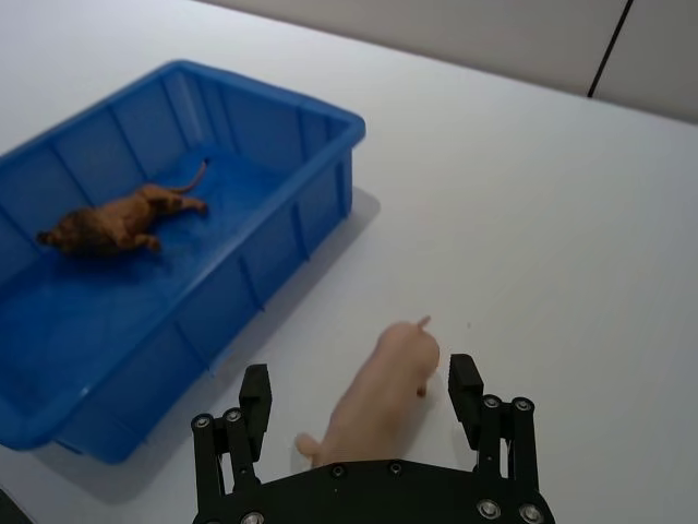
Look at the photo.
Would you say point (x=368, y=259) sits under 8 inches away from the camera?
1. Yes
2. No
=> 2
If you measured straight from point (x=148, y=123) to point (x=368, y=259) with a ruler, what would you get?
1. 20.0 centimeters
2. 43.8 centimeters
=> 1
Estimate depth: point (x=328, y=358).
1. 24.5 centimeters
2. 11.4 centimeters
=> 1
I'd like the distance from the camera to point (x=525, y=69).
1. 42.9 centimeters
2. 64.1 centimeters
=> 1
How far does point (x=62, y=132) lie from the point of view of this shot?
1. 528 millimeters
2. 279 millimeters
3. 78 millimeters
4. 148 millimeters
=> 2
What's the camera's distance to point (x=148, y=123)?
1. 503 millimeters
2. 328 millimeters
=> 2
